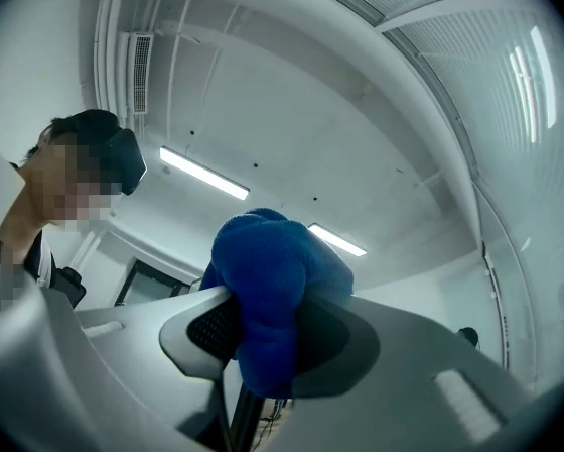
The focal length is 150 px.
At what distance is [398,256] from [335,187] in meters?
1.62

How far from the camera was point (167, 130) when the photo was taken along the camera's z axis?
1.53 m

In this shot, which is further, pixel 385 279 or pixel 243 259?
pixel 385 279

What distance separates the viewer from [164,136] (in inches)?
64.20

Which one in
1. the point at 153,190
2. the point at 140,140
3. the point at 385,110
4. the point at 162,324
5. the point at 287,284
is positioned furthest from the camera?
the point at 153,190

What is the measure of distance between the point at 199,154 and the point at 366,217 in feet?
9.13

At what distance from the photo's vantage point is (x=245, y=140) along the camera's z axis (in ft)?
5.64

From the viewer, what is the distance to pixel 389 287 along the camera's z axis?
2186 mm

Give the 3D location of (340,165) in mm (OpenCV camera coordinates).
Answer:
(754, -745, 1781)

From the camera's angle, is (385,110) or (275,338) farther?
(385,110)

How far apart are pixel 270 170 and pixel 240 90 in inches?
42.00

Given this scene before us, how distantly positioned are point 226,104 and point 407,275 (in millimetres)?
3426

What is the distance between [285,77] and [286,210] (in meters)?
1.87

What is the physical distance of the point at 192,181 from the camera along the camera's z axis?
2.33 metres

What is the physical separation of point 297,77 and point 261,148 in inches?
36.78

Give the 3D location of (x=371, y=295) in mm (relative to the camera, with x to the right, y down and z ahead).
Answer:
(1575, 1234, 2420)

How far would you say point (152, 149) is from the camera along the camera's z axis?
5.904ft

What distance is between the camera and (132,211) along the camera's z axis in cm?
185.8

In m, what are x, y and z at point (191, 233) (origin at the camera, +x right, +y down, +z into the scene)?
(-1.516, 0.149, 2.335)

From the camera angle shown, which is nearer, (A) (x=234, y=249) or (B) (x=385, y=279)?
(A) (x=234, y=249)

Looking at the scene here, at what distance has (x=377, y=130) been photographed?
4.393 feet

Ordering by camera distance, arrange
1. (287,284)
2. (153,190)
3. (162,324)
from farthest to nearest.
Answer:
(153,190), (287,284), (162,324)

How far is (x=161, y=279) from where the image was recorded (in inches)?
86.57
